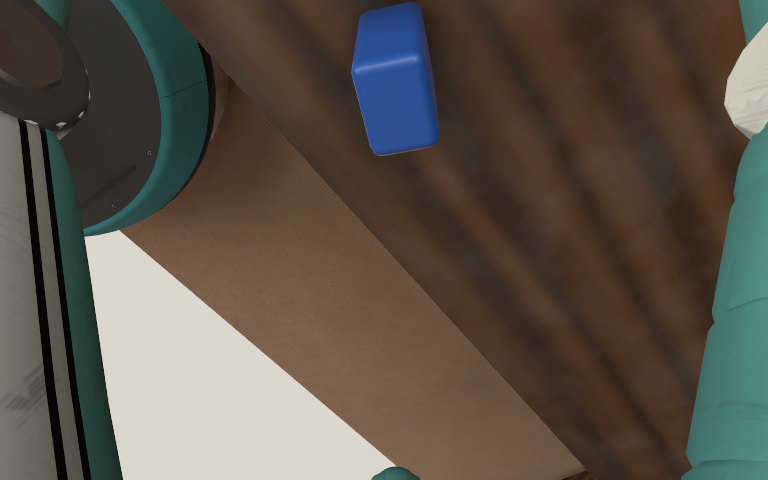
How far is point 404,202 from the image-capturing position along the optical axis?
0.375 meters

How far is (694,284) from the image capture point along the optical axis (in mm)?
407

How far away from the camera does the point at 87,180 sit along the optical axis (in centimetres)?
100.6

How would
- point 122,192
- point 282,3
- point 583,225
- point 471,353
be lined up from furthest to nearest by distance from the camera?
1. point 471,353
2. point 122,192
3. point 583,225
4. point 282,3

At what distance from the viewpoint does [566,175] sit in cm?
36.2

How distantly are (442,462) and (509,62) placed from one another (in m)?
1.677

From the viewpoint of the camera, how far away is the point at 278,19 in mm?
315

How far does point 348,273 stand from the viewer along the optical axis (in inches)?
56.66

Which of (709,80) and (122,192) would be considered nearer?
(709,80)

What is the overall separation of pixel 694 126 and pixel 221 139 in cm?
103.2

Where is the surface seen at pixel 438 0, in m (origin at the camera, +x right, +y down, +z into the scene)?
(0.026, -0.113, 0.308)

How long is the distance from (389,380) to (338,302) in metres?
0.285

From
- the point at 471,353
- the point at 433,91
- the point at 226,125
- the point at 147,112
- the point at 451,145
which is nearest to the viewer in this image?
the point at 433,91

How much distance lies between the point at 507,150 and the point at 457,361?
4.246ft

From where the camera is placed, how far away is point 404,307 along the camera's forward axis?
1495 millimetres

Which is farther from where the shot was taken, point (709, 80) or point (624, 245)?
point (624, 245)

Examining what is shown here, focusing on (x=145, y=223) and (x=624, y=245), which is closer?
(x=624, y=245)

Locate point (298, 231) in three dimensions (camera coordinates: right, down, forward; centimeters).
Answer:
(-18.0, -1.8, 137.4)

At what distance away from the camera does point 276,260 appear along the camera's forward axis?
1.422m

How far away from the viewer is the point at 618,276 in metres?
0.404

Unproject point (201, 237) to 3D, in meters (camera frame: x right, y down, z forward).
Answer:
(-0.389, -0.005, 1.389)

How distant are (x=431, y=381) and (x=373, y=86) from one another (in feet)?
4.756

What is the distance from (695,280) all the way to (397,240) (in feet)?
0.615
